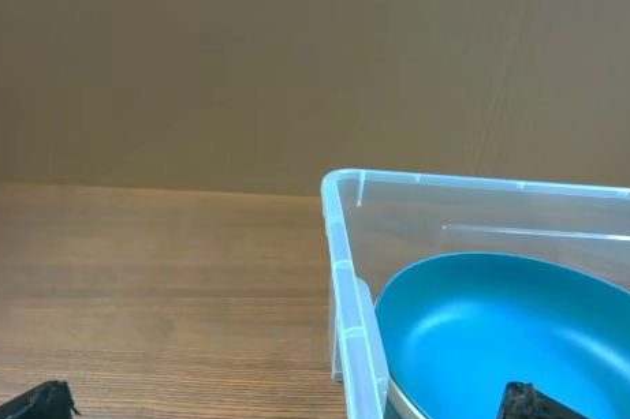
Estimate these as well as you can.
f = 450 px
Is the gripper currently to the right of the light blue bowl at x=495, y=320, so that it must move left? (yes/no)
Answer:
no
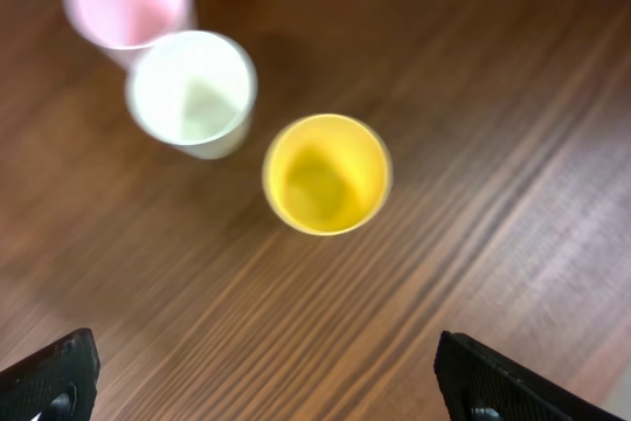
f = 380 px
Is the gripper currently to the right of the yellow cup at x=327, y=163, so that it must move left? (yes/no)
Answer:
no
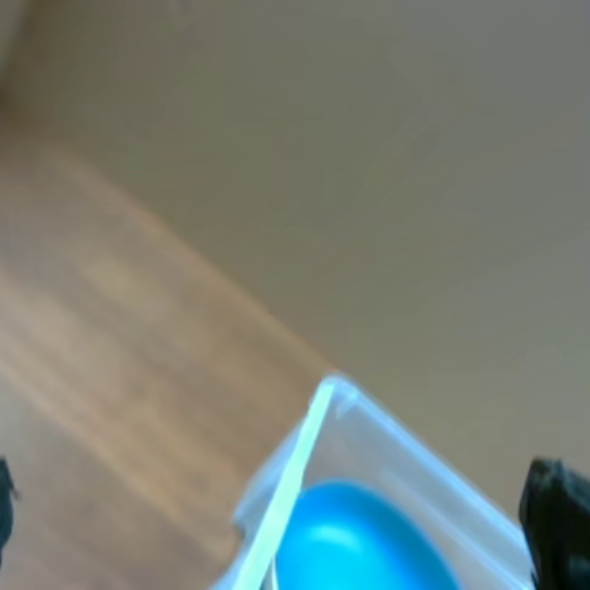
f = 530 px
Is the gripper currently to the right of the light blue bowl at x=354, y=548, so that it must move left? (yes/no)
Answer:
no
